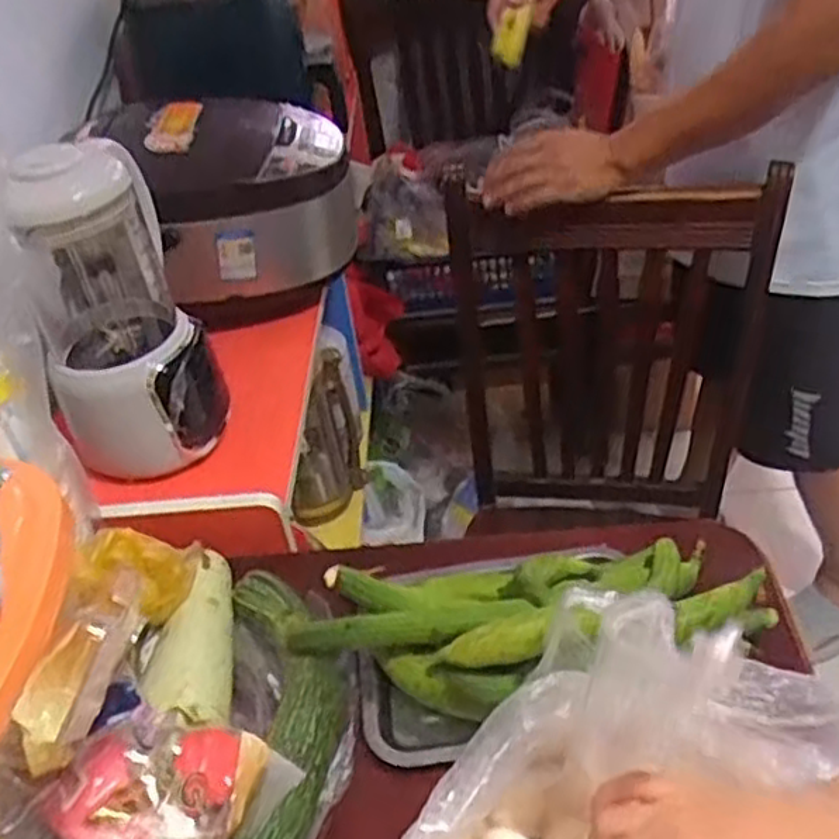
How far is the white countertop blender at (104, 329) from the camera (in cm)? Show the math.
Edges: (40, 145), (173, 473)
Real span ≈ 35.1 cm
Span in pixels = √((173 - 40)² + (473 - 145)²) = 354 px
Focal length ≈ 870 px
Distance from the camera = focal length × real span / span in pixels = 870 × 35.1 / 354 = 86.3 cm
